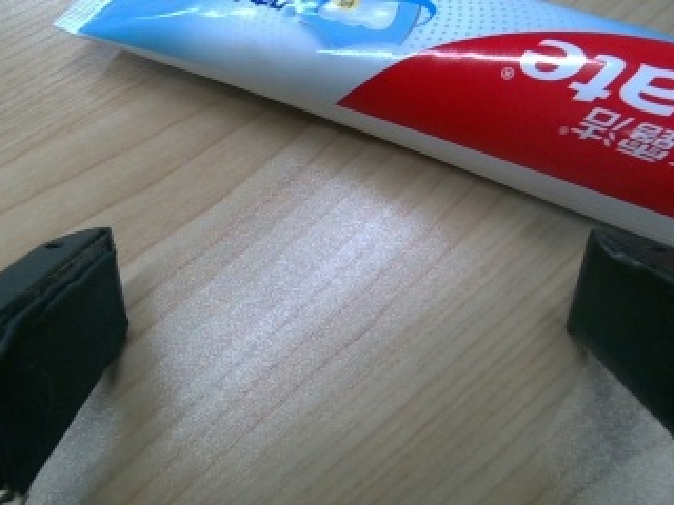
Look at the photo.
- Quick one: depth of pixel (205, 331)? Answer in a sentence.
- It's roughly 96 mm from the lens.
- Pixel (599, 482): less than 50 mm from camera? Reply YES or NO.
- NO
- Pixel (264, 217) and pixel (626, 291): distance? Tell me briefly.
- Looks like 72 mm.
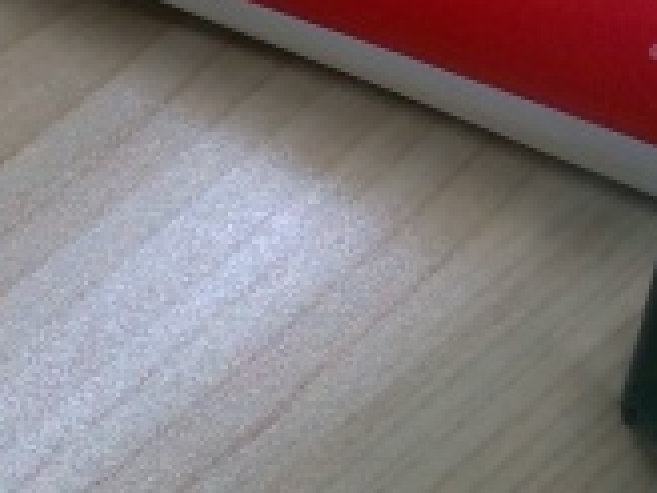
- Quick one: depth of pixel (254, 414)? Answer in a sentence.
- It's roughly 98 mm from the lens.
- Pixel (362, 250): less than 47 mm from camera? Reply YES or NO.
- NO
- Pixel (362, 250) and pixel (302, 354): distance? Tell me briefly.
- Looks like 16 mm.
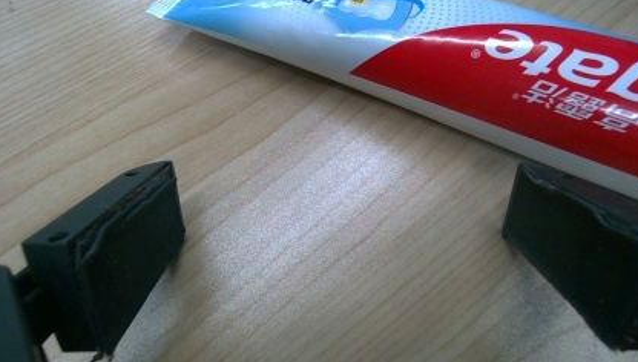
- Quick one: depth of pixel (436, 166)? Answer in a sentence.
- It's roughly 107 mm from the lens.
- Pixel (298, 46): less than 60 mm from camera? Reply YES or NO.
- NO
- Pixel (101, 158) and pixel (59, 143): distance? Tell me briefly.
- Looks like 16 mm.
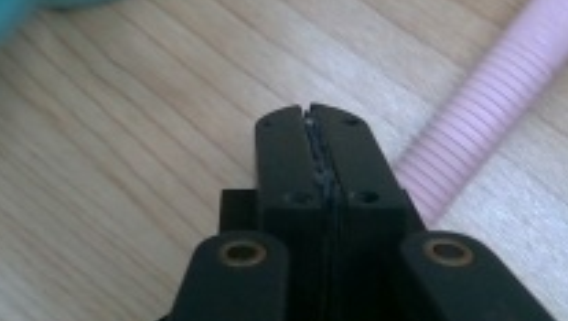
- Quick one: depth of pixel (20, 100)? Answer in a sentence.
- It's roughly 134 mm from the lens.
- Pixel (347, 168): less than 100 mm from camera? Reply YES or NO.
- YES
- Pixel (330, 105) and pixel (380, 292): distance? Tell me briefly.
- Looks like 53 mm.
